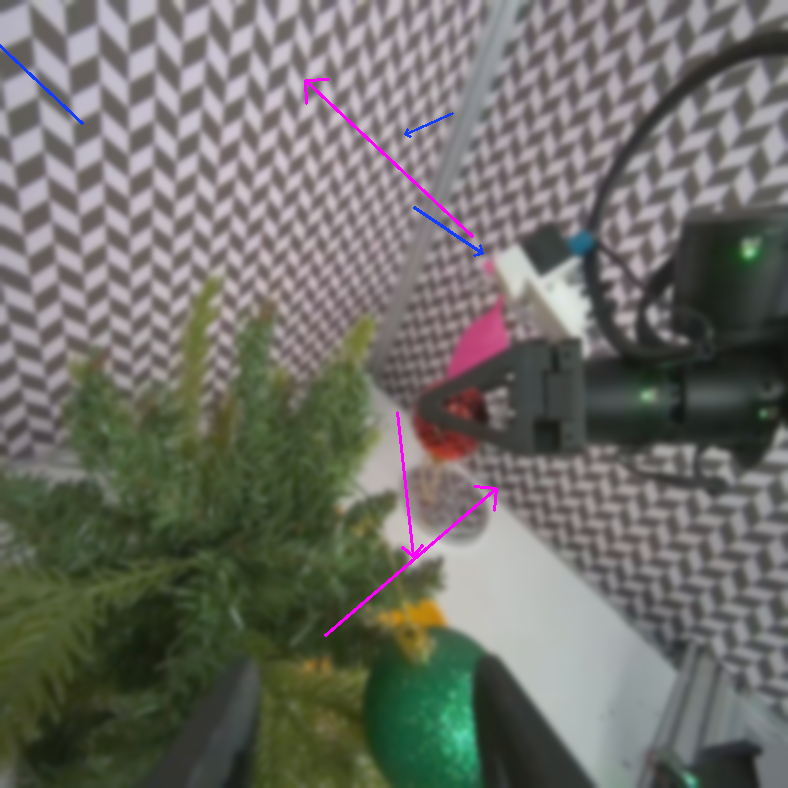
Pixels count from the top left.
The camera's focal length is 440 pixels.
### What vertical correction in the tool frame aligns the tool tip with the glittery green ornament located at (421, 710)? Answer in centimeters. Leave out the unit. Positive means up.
-7.1

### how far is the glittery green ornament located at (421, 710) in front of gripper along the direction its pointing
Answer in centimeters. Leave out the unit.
3.3

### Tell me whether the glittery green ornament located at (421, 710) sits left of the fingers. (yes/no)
no

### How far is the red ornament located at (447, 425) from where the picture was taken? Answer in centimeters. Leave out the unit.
28.0

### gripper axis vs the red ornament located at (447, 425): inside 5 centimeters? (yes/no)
no

